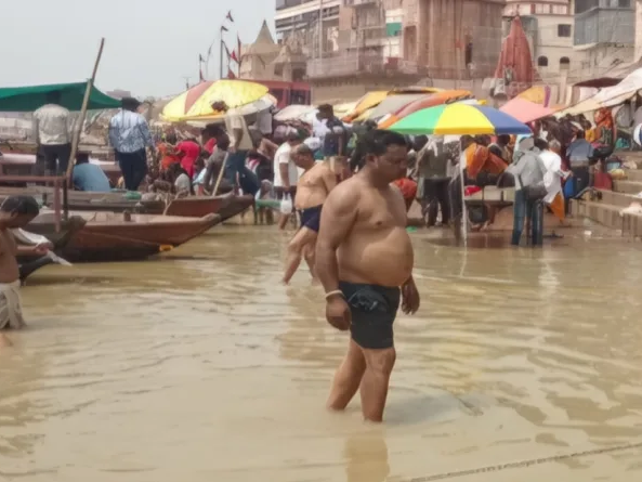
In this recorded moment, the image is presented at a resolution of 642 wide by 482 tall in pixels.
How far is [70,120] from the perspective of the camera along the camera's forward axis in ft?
52.4

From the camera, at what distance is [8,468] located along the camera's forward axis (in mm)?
5012

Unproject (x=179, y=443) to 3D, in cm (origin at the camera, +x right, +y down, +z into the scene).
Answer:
(-67, 96, 539)

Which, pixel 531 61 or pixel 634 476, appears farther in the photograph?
pixel 531 61

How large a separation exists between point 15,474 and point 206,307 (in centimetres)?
475

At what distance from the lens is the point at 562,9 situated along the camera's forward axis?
214 feet

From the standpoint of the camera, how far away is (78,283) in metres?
11.0

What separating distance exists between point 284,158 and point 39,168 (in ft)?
11.3

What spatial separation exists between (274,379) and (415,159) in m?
10.8

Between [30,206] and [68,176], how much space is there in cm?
402

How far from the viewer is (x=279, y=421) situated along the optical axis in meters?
5.79

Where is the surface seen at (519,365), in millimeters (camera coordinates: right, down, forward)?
(1263, 794, 7215)

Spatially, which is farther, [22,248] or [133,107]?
[133,107]

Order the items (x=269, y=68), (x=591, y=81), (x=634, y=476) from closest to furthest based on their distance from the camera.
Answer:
(x=634, y=476) < (x=591, y=81) < (x=269, y=68)

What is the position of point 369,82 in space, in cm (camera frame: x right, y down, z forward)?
(216, -700, 5028)

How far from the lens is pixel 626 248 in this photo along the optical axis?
14.4 metres

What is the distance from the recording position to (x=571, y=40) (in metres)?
55.8

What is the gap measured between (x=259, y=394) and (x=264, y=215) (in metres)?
11.9

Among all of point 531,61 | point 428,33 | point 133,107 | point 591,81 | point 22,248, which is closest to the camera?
point 22,248

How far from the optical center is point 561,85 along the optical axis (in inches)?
1407

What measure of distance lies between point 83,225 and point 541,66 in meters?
46.9

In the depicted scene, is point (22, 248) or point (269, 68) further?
point (269, 68)

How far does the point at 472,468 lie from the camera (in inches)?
195
